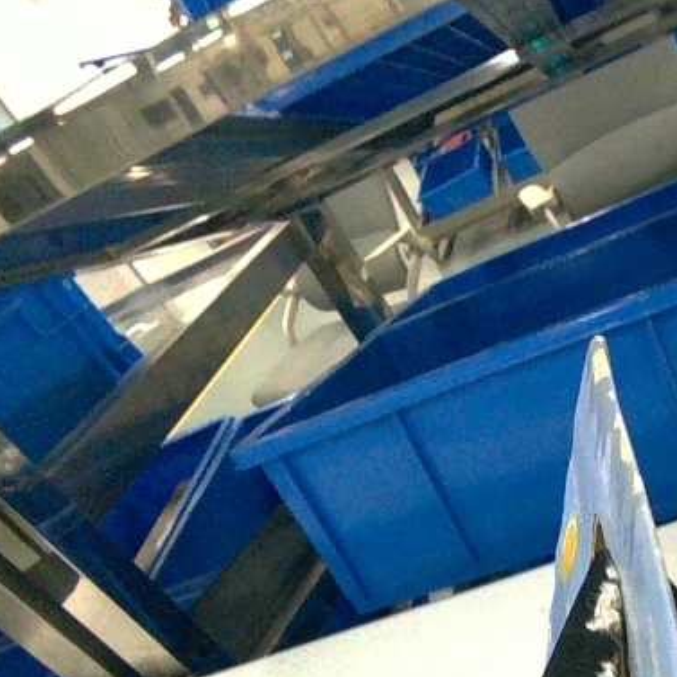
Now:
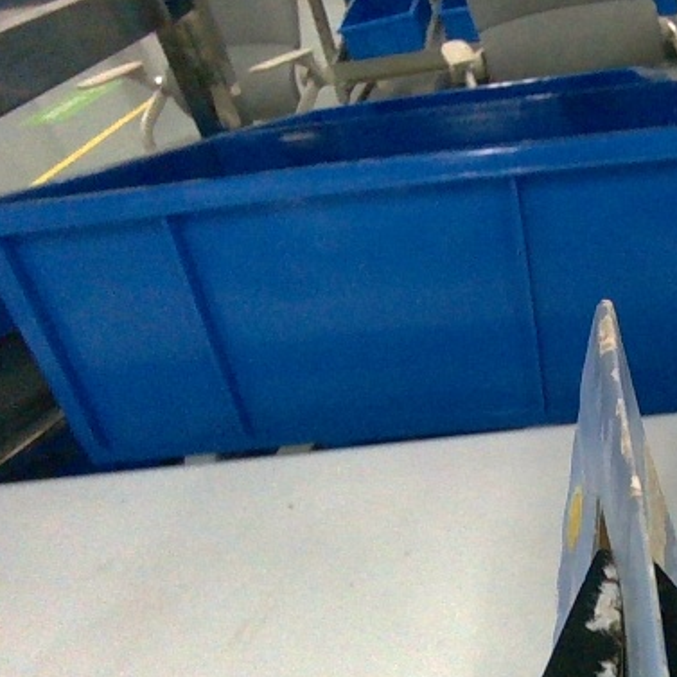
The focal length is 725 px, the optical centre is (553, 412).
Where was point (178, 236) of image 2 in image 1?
[404, 422]
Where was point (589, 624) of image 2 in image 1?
on the gripper
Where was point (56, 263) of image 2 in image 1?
[319, 464]
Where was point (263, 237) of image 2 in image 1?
[466, 409]
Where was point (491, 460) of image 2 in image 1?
out of view
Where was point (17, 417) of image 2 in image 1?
[281, 591]
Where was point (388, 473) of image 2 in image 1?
hidden
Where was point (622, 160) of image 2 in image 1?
out of view
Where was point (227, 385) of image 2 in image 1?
[455, 528]
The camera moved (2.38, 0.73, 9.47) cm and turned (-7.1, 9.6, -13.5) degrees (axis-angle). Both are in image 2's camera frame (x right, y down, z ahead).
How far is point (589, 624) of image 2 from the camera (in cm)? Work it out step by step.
In image 1: it moves with the camera, so can't triangulate
Estimated depth ≈ 8.0 cm
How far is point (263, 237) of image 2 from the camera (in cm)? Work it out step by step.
In image 1: (466, 409)
Lens distortion: small
Without the rotation = (466, 409) rotated by (7.1, -9.6, 13.5) degrees = (353, 282)
Parallax in x = 353 − 263 = 90 px
Pixels from centre = 353 − 553 = -200 px
Depth = (focal length × move right − pixels from centre × move ahead) / parallax = (725 × 2.38 − (-200) × 9.47) / 90 = (1725.5 − (-1894)) / 90 = 3619.5 / 90 = 40.2 cm
